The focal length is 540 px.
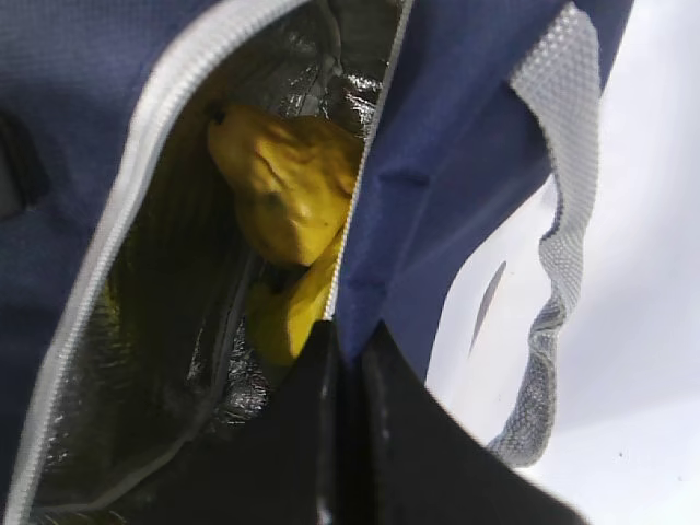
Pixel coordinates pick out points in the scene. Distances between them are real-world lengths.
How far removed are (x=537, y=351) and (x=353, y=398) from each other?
245 mm

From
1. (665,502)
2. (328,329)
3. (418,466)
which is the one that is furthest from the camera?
(665,502)

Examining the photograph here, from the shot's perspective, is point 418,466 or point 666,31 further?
point 666,31

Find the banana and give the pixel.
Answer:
(291, 311)

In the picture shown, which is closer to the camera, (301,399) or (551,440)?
(301,399)

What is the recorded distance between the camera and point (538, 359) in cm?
31.7

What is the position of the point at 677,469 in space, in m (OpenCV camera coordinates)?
(0.178, 0.124, 0.296)

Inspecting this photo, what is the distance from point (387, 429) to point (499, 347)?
264 mm

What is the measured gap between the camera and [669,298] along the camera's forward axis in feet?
0.994

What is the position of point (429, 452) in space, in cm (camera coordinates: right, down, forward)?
(1.0, 2.7, 7.0)

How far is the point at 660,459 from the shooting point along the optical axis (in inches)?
11.76

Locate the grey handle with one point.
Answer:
(553, 252)

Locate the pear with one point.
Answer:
(283,179)

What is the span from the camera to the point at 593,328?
312 mm

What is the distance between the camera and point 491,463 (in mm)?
68

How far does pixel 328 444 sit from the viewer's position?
0.074 meters

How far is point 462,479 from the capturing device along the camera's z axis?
64mm

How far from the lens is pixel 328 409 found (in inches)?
3.24

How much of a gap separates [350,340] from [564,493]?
0.271 meters

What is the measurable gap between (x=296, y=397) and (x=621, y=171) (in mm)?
293
